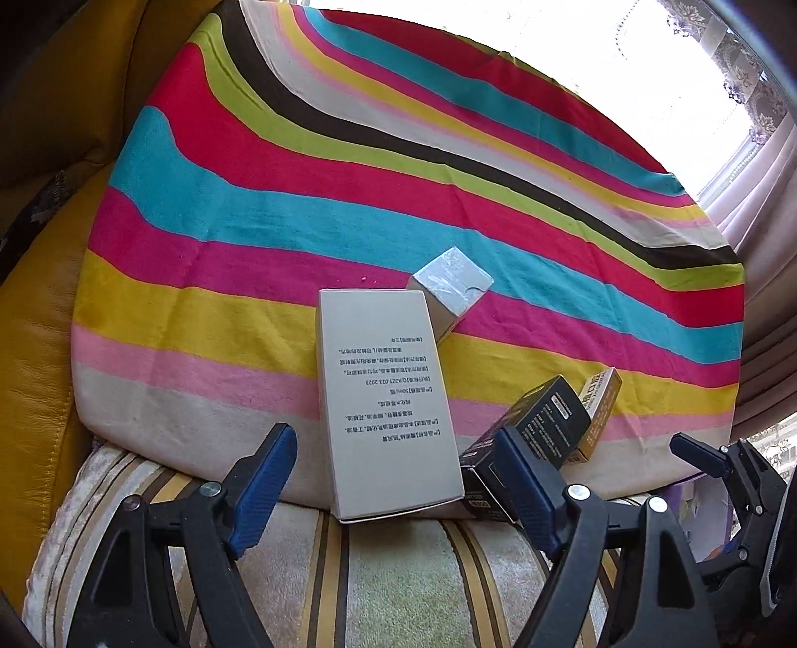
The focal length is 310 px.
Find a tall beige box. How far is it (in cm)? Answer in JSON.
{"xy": [386, 414], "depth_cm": 11.1}
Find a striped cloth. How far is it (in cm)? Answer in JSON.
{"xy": [325, 583], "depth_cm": 9.1}
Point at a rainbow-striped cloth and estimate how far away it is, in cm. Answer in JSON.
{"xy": [303, 151], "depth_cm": 24.0}
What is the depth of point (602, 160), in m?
0.408
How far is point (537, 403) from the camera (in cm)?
14.4
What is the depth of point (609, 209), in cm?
39.7
